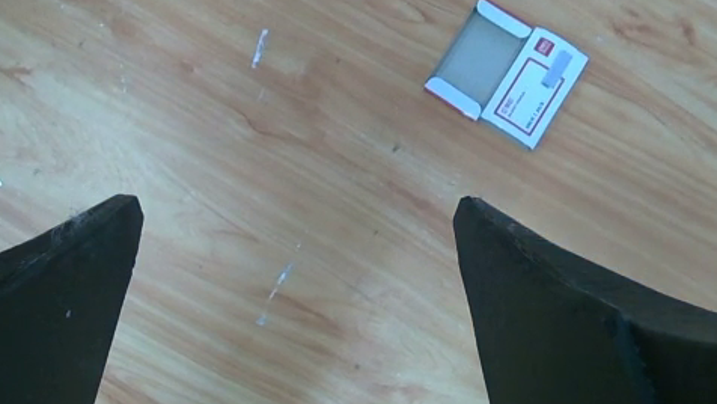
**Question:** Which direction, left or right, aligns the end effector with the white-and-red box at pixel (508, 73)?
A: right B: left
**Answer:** A

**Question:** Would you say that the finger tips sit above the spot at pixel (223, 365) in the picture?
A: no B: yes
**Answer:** B

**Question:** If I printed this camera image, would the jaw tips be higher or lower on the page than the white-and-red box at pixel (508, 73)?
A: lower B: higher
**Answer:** A

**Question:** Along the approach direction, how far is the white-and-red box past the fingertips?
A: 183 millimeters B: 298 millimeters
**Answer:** A

